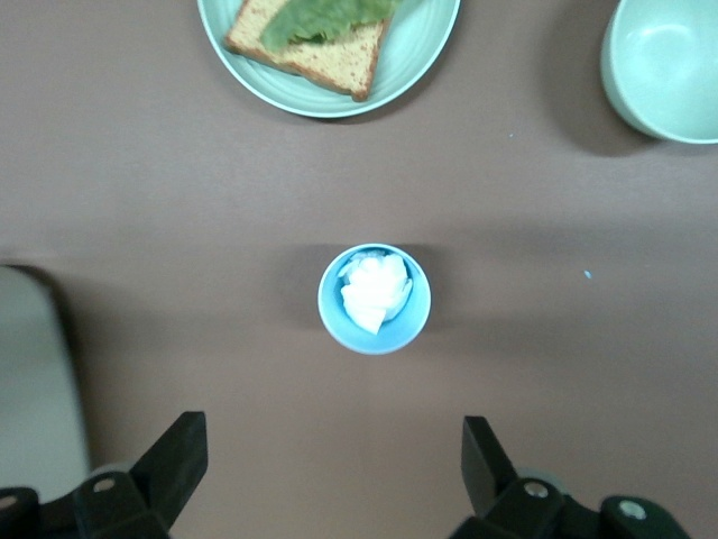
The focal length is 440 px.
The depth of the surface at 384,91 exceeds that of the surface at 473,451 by 8 inches.
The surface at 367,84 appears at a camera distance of 13 inches.
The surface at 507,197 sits 14 inches from the camera.
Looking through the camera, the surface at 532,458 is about 16 inches away.
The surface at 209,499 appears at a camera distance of 17 inches.
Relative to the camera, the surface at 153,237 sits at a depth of 15 inches.
